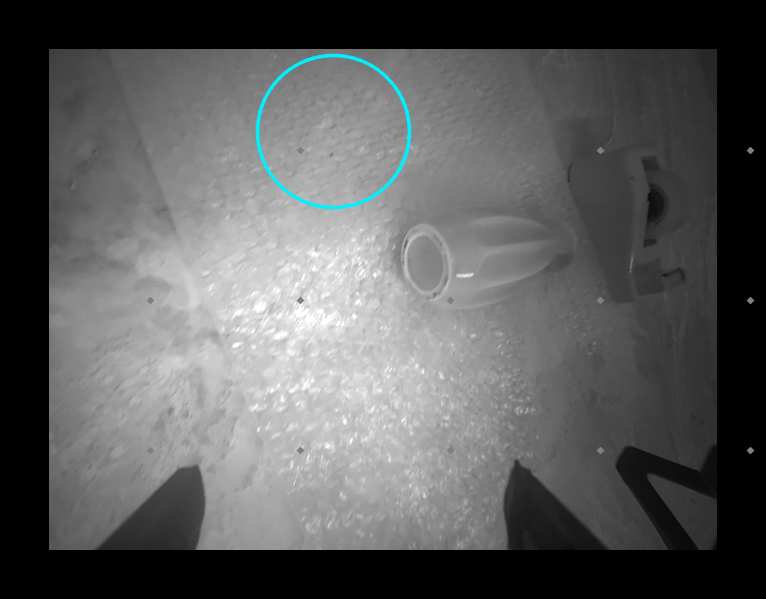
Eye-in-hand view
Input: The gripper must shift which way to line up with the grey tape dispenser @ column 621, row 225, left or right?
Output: right
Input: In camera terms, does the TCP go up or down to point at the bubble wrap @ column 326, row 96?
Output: up
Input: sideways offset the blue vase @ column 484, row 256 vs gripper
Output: right: 72 millimeters
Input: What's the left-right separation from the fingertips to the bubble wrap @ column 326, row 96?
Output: left: 21 millimeters
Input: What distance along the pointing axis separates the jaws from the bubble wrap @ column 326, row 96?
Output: 201 millimeters
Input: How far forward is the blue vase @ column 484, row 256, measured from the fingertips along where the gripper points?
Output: 139 millimeters
